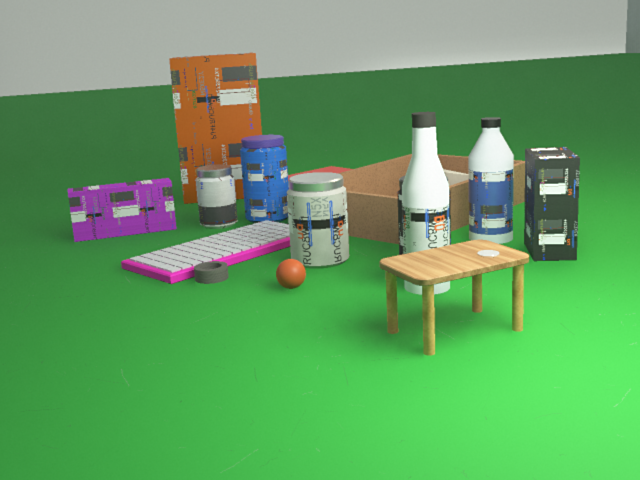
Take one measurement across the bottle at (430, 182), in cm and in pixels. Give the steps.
Actual size: about 5.5 cm
Endpoints: (403, 183), (447, 182)
Size in the image = sqrt((447 - 403)^2 + (183 - 182)^2) = 44 px
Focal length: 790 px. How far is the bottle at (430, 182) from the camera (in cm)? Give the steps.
Distance = focal length * actual size / size in the image = 790 * 5.5 / 44 = 98.8 cm
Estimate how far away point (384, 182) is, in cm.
158.5
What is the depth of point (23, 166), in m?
2.289
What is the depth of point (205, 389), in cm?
79.2
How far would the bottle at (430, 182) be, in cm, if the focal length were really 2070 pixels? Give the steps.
Distance = focal length * actual size / size in the image = 2070 * 5.5 / 44 = 258.8 cm
